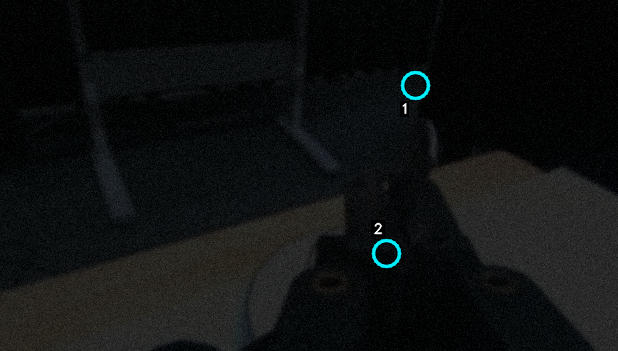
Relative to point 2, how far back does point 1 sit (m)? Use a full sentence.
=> The front-to-back separation from point 2 back to point 1 is 2.53 m.
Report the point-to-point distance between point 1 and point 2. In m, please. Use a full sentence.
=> Between point 1 and point 2, the distance is 2.66 m.
